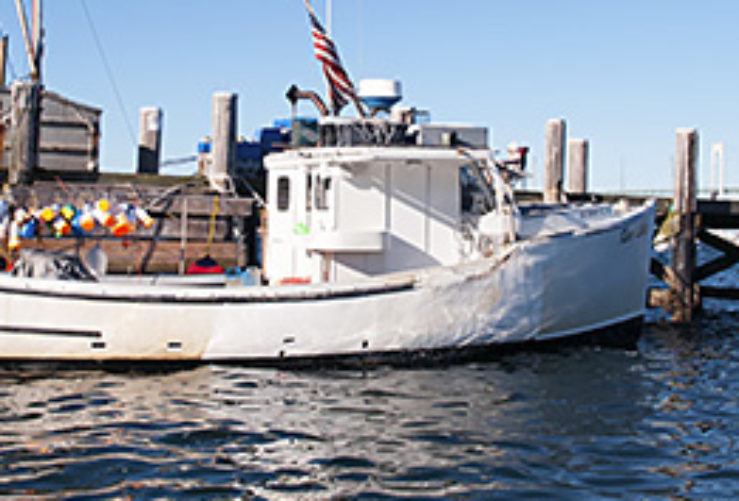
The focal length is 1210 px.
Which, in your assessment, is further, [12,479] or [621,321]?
[621,321]

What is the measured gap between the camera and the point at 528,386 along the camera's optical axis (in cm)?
1574

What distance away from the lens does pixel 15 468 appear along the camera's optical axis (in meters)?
11.1

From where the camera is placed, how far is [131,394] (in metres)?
14.9

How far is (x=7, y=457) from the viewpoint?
454 inches

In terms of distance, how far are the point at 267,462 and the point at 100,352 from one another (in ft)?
19.0

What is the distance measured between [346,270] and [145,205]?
16.7ft

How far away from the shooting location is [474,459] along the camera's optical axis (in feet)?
38.5

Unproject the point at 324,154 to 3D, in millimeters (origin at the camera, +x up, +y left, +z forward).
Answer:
(1443, 681, 17998)

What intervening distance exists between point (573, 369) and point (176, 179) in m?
9.19

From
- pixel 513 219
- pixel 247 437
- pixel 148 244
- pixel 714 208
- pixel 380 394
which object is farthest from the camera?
pixel 714 208

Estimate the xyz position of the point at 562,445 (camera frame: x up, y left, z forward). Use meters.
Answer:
(-1.94, -1.92, 12.40)

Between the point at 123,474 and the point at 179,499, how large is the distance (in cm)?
102

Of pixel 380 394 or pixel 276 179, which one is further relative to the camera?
pixel 276 179

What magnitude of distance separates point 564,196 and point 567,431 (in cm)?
1273

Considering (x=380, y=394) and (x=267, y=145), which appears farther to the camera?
(x=267, y=145)

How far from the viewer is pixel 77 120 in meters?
22.5

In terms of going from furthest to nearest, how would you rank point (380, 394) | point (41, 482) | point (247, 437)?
point (380, 394) > point (247, 437) > point (41, 482)

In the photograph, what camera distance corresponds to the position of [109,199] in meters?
20.9

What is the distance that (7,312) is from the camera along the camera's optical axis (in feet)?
54.5

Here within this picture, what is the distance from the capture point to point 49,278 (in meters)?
16.9

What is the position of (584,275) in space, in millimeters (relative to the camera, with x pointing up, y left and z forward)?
(-375, -3302, 18764)

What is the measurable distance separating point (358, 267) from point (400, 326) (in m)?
1.33
